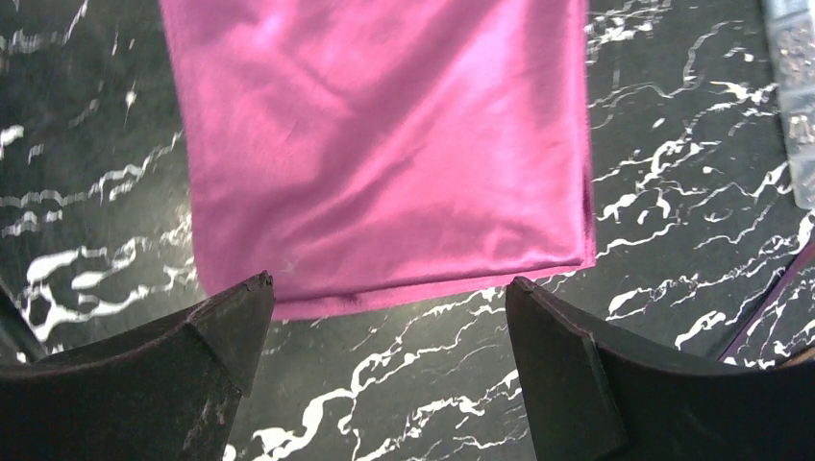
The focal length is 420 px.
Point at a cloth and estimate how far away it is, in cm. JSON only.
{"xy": [385, 125], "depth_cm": 24.8}
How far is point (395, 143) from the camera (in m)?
0.250
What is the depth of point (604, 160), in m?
0.294
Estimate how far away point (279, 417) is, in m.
0.257
